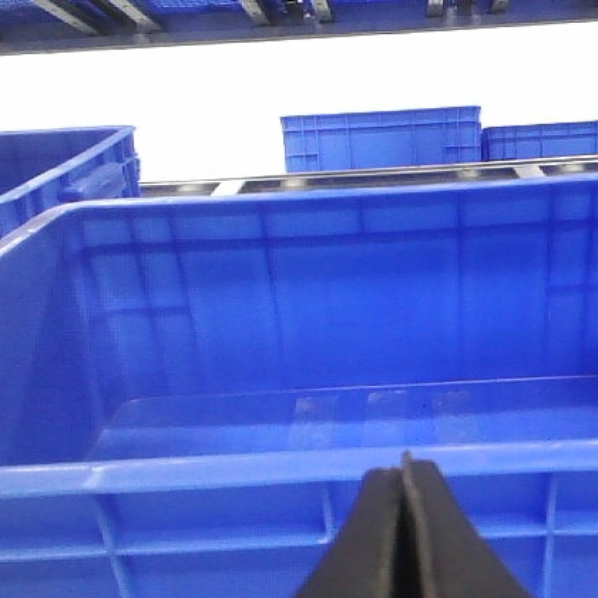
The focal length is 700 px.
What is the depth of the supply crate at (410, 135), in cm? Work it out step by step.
Physical size ≈ 42.2 cm
Opposite edges: (284, 144), (481, 134)
Size in pixels = √((481 − 284)² + (144 − 134)²) = 197 px
Depth = focal length × physical size ÷ size in pixels = 700 × 42.2 ÷ 197 = 149.9 cm
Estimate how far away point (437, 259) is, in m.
0.51
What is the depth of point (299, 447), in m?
0.49
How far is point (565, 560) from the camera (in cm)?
22.5
